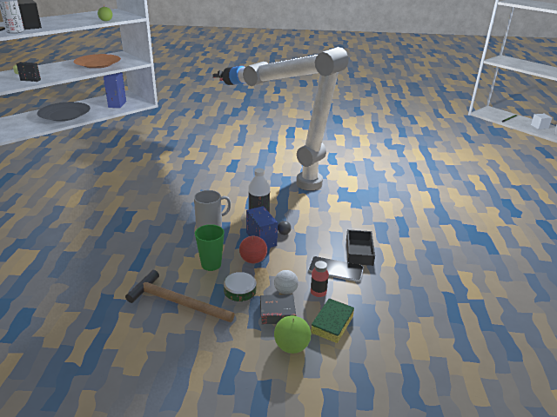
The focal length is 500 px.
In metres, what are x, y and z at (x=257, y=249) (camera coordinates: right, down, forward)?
(-0.059, 0.113, 1.367)

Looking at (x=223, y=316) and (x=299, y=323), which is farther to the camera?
(x=223, y=316)

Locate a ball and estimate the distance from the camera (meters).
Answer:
(285, 281), 1.265 meters

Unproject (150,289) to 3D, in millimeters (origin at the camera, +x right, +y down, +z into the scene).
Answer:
(-330, 209, 1271)

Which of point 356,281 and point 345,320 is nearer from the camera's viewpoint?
point 345,320

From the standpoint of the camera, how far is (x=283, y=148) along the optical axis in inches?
81.23

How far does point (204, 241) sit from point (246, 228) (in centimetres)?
23.9

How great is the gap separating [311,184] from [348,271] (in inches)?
18.19

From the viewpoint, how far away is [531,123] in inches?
91.45

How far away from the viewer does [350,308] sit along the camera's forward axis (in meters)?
1.222

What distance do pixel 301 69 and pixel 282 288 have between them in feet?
2.409

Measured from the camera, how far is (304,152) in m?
1.709

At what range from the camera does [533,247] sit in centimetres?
151.7

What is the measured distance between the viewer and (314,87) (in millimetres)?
2754

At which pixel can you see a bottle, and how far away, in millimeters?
[319,280], 1268 millimeters

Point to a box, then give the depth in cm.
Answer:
[276, 307], 121.7 cm

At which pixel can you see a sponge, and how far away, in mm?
(332, 320), 1187 mm

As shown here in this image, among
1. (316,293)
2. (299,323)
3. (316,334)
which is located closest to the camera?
(299,323)

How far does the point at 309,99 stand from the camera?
2.584 m

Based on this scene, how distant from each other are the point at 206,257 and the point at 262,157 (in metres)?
0.739

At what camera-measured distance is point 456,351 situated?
115.6 cm
